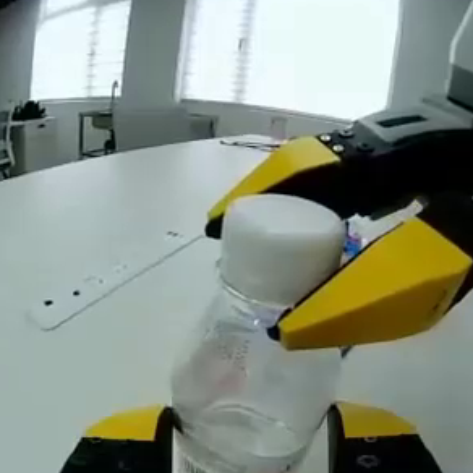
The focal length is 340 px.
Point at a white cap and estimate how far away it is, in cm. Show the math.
Position in the image: (282, 240)
Endpoints: (222, 239), (338, 260)
Apparent size = sqrt((338 - 222)**2 + (260 - 239)**2) = 118 px
Actual size ~ 3.0 cm
Distance = focal length * actual size / apparent size = 340 * 3.0 / 118 = 8.6 cm
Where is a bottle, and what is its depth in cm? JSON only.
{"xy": [253, 399], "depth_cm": 9.2}
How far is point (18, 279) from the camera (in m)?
0.337
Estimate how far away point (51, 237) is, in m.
0.446
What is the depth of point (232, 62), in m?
2.394
